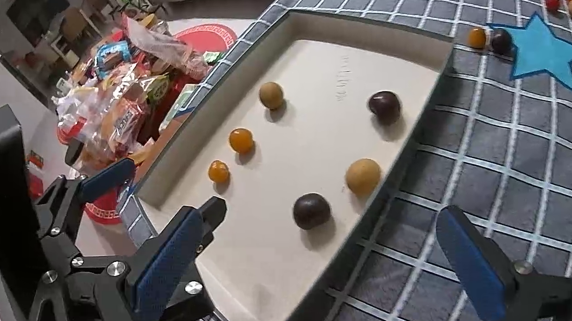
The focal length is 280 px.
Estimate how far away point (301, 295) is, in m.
0.176
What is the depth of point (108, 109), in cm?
56.4
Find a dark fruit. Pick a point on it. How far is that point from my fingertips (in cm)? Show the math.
Where the fingertips would meet: at (321, 206), depth ≈ 12.9 cm
Dark fruit: at (311, 209), depth ≈ 18.9 cm
Ahead = object depth − fingertip depth = 18.9 − 12.9 = 6.0 cm
Right of the fingertips ≈ -0.6 cm
Down from the fingertips ≈ 1.9 cm
Distance = √(ahead² + right² + down²) = √(6.0² + (-0.6)² + 1.9²) = 6.3 cm
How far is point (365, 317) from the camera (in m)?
0.157
